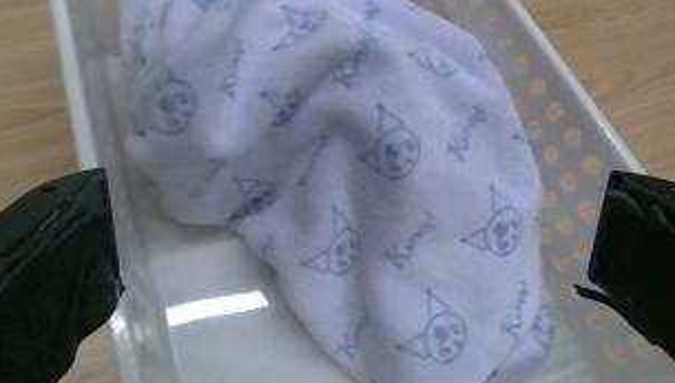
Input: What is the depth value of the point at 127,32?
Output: 0.224 meters
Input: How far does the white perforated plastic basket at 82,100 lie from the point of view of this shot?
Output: 0.167 meters
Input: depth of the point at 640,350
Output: 0.226 meters
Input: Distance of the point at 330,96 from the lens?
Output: 0.200 meters
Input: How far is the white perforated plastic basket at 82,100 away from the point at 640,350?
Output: 0.258 meters
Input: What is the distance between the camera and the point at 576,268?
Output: 0.243 meters
